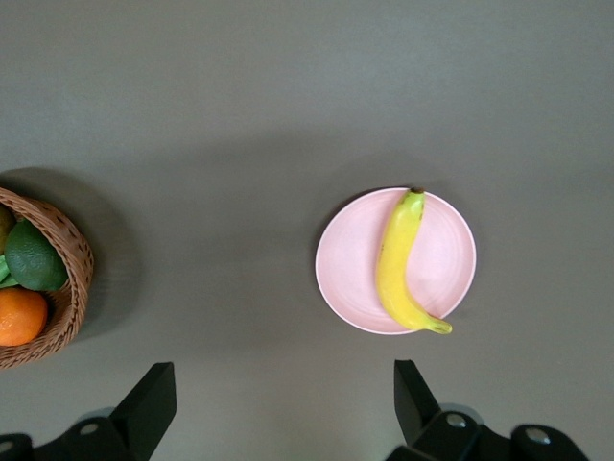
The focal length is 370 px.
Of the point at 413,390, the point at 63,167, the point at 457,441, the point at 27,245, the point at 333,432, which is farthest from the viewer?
the point at 333,432

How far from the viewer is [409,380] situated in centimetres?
12.8

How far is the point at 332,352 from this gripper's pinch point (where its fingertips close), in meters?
0.392

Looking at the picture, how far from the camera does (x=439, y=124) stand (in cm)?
43.1

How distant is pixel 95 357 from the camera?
55.5 centimetres

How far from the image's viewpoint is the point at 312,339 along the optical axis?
0.530 m

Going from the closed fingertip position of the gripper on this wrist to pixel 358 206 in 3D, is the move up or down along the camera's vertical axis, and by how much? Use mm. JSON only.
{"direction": "up", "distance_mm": 91}

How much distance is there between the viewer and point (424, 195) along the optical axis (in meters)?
0.416

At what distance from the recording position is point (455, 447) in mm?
93

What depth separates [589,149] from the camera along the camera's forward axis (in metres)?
0.432

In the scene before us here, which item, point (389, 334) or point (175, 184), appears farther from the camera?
point (389, 334)

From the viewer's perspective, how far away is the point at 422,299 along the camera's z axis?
493mm

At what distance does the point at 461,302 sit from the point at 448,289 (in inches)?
1.48

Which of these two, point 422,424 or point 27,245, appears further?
point 27,245

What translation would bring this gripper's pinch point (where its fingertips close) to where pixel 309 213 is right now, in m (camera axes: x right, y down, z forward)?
(0.011, -0.083, 0.308)

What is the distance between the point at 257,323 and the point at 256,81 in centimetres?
31.8

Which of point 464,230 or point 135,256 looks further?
point 135,256

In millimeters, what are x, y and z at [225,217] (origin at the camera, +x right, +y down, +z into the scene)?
(-107, -19, 477)

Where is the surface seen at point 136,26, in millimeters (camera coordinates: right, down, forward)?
(-192, -229, 409)

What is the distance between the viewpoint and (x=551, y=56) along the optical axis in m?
0.403

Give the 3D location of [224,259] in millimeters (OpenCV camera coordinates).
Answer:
(-112, 37, 496)

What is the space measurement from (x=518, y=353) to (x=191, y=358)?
47.4 centimetres

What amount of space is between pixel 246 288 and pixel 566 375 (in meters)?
0.477

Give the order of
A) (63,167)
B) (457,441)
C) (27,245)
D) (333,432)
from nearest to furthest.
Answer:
(457,441) < (27,245) < (63,167) < (333,432)

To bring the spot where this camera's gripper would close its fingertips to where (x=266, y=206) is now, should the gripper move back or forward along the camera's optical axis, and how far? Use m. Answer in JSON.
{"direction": "forward", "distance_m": 0.307}

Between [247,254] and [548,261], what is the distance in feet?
1.286

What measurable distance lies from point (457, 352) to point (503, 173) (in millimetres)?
258
